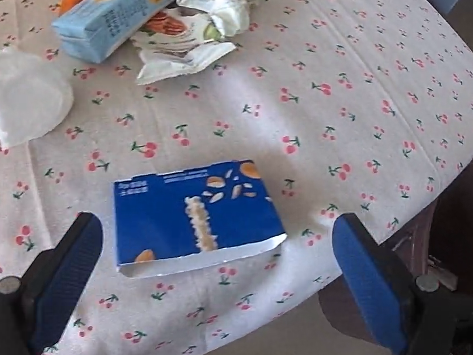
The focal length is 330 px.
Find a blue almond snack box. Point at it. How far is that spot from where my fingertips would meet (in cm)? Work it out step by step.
Where the fingertips would meet: pixel (215, 216), depth ≈ 13.1 cm
Blue almond snack box: pixel (214, 214), depth ≈ 17.5 cm
Forward = object depth - fingertip depth = 17.5 - 13.1 = 4.4 cm
Right of the fingertips ≈ -0.1 cm
Down from the fingertips ≈ 1.1 cm
Total distance = sqrt(forward^2 + right^2 + down^2) = sqrt(4.4^2 + (-0.1)^2 + 1.1^2) = 4.5 cm
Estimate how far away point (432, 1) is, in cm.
49.1
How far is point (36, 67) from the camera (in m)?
0.189
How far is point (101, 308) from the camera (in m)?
0.164
